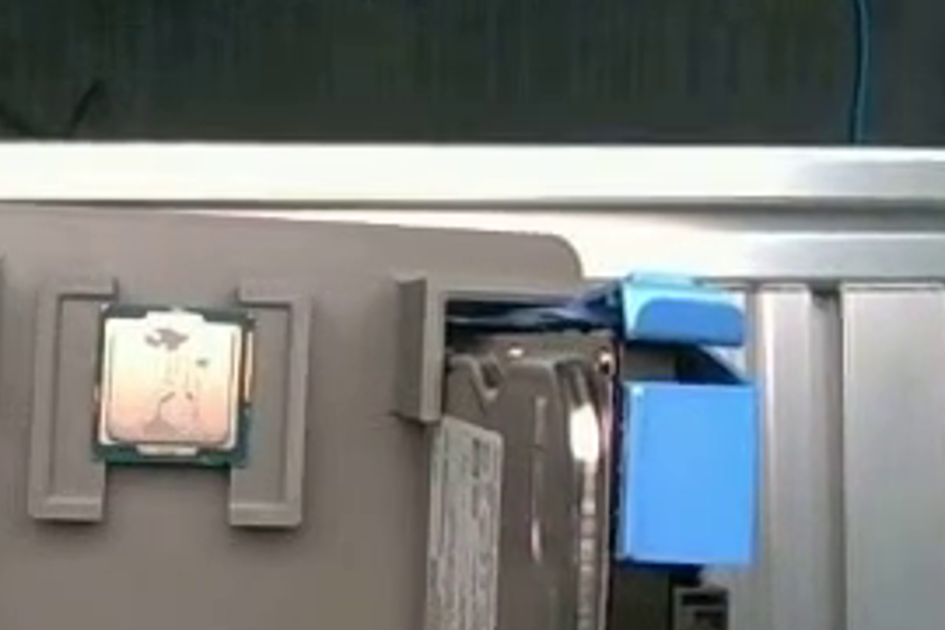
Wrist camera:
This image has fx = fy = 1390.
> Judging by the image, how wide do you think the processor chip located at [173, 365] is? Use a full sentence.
The width of the processor chip located at [173, 365] is 3.5 centimeters.
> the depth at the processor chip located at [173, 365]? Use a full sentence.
From the viewpoint of this photo, the processor chip located at [173, 365] is 33.1 centimeters away.
